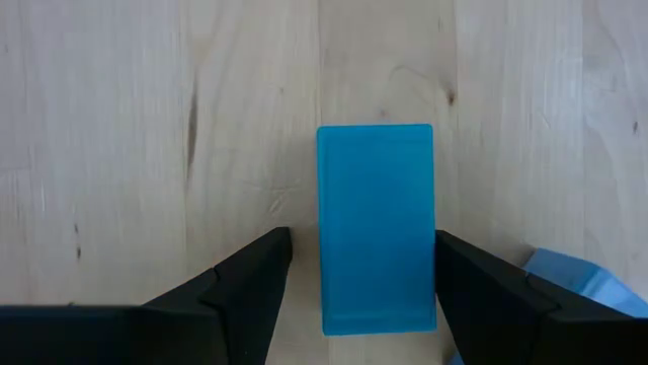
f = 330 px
alignment move for the light blue block at pixel [375, 157]?
[A] right 3 mm / up 32 mm [B] right 3 mm / down 32 mm
A
